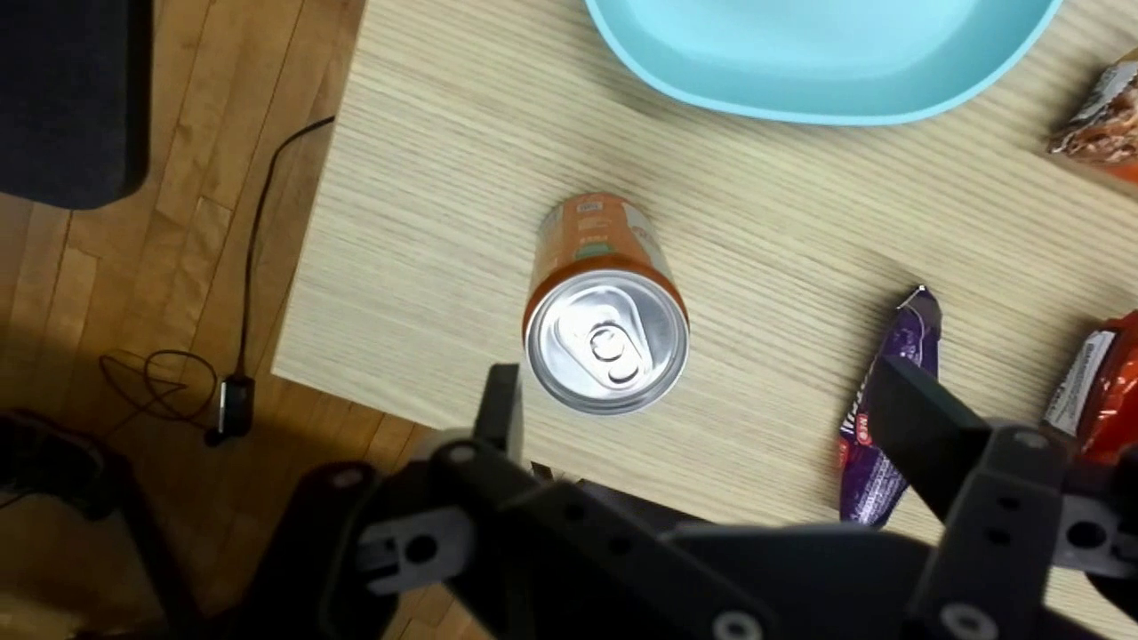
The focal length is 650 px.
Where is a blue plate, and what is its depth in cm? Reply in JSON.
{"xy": [819, 57], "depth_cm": 27.6}
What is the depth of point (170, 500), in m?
1.285
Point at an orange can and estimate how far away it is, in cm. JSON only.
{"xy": [605, 338], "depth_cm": 21.1}
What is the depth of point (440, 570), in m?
0.119
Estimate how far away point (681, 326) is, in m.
0.213
